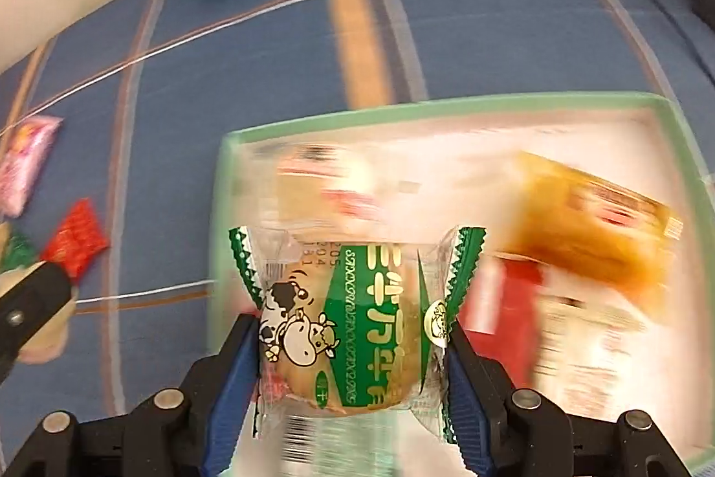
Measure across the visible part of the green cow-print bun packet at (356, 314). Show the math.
Physical size ≈ 4.8 cm
Endpoints: (356, 413), (357, 242)
Size in pixels = √((357 − 356)² + (413 − 242)²) = 171 px
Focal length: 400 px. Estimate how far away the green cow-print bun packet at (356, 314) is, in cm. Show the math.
Distance = focal length × physical size / size in pixels = 400 × 4.8 / 171 = 11.2 cm
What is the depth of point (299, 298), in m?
0.108
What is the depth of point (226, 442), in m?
0.077
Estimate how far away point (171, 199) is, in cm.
26.8
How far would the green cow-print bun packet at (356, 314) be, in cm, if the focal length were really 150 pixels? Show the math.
Distance = focal length × physical size / size in pixels = 150 × 4.8 / 171 = 4.2 cm
